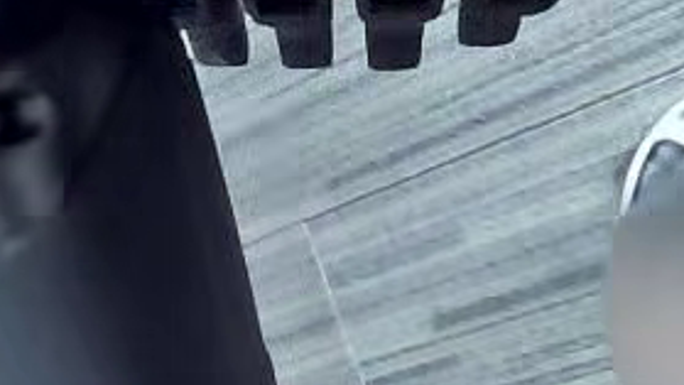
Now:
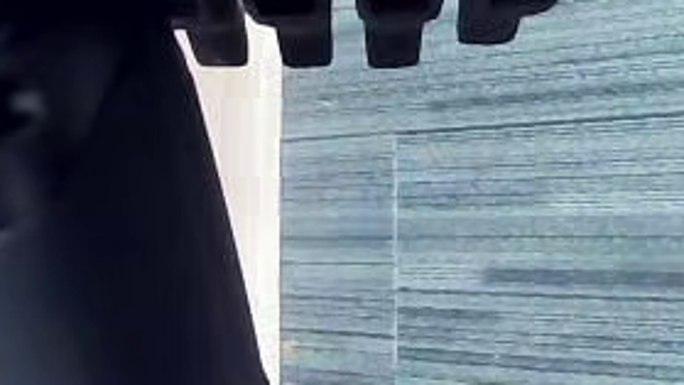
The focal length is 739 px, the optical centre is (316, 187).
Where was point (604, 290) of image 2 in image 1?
[544, 301]
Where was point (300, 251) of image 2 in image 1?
hidden
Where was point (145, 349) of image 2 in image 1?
on the gripper
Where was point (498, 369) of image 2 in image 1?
out of view
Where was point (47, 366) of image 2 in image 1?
on the gripper
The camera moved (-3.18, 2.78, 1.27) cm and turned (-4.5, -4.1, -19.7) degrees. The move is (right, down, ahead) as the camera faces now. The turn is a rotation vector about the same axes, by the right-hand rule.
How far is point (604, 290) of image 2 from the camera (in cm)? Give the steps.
Match in image 1: (544, 301)
Lens distortion: small
Without the rotation = (544, 301) rotated by (4.5, 4.1, 19.7) degrees = (556, 325)
Shift in x = 556 - 604 = -48 px
Pixels from centre = 556 - 316 = 240 px
Depth = (focal length × move right - pixels from centre × move ahead) / shift = (739 × (-3.18) - 240 × 1.27) / (-48) = (-2350.02 - 304.8) / (-48) = -2654.82 / (-48) = 55.3 cm
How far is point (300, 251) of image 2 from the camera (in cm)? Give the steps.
Match in image 1: hidden, so can't triangulate
Depth ≈ 67.2 cm
